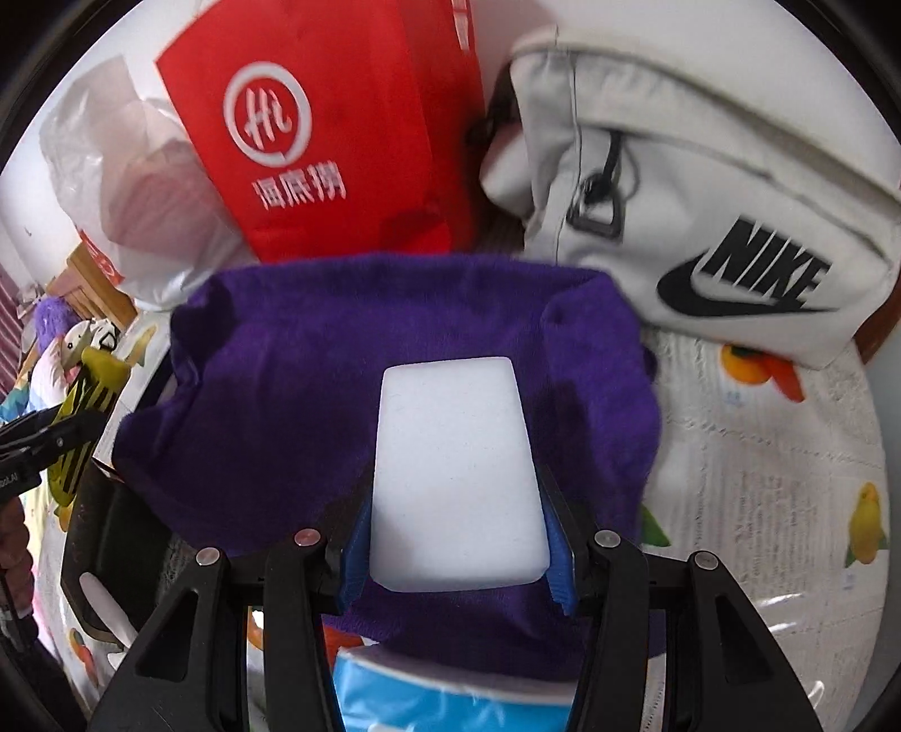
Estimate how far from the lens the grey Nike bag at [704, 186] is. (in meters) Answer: 0.122 m
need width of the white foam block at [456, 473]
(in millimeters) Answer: 50 mm
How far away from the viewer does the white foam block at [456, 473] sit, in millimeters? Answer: 103 mm
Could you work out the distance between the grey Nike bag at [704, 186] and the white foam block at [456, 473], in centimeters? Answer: 18.1 cm
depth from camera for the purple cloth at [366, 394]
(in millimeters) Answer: 204 mm
